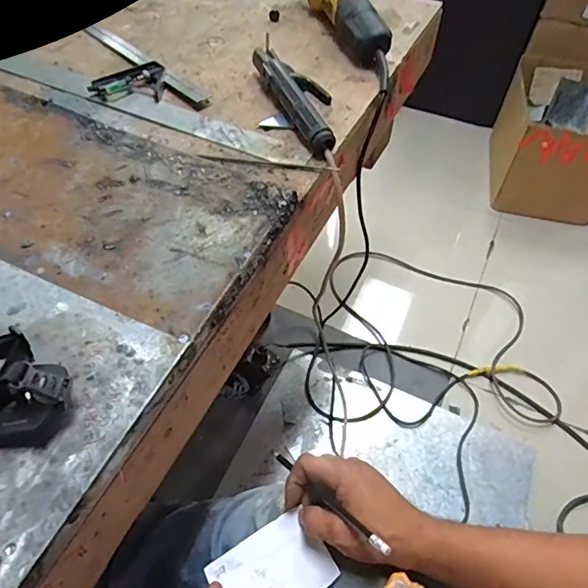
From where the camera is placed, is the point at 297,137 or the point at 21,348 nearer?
the point at 21,348

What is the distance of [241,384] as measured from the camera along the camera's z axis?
1.095 meters

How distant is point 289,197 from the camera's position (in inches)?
18.69

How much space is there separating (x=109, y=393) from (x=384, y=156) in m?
1.495

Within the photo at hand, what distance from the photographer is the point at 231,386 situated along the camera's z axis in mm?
1081

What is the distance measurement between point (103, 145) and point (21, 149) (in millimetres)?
89

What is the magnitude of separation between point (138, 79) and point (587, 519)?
1103 millimetres

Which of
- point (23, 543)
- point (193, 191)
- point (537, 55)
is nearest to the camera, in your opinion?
point (23, 543)

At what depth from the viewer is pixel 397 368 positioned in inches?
44.53

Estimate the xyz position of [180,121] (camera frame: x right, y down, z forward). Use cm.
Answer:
(-13.9, -21.2, 58.8)

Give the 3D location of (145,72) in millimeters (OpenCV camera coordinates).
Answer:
(-194, -290, 630)

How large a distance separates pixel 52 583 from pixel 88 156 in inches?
15.71

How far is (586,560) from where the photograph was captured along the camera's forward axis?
0.335m

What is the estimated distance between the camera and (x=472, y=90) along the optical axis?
1.737 meters

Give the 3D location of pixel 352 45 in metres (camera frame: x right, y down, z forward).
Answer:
(0.082, -0.346, 0.669)

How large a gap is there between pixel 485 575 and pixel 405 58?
65.7 cm

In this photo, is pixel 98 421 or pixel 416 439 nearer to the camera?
pixel 98 421

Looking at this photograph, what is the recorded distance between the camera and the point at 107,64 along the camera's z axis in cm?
66.7

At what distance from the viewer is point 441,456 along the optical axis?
1.007 meters

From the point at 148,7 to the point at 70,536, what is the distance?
0.786 metres

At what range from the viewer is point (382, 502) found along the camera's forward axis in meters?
0.419

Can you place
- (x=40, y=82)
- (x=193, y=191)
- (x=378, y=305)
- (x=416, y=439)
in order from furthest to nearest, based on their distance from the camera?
(x=378, y=305)
(x=416, y=439)
(x=40, y=82)
(x=193, y=191)

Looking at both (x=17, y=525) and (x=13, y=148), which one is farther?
(x=13, y=148)
